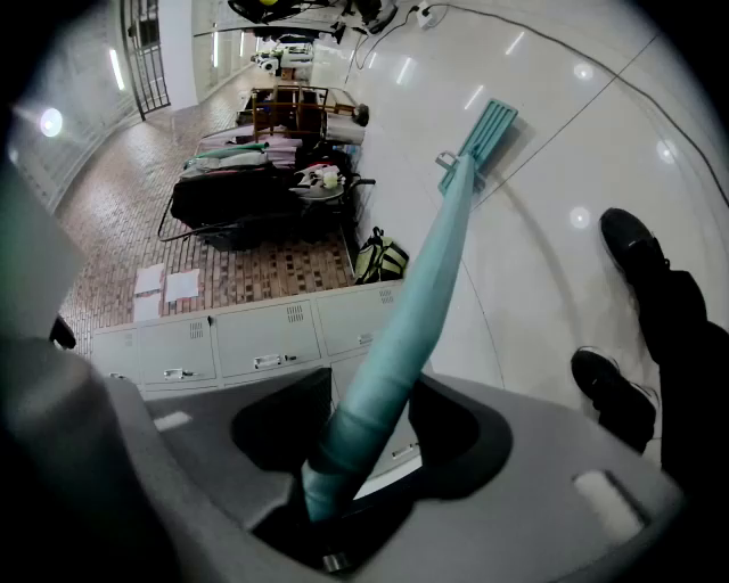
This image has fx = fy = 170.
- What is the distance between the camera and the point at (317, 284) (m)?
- 1.204 metres
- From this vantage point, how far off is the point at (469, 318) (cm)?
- 55.7 centimetres
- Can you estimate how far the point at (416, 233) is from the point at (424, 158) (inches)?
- 13.4 inches
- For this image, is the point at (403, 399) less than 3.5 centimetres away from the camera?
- no
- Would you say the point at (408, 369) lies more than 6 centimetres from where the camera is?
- yes
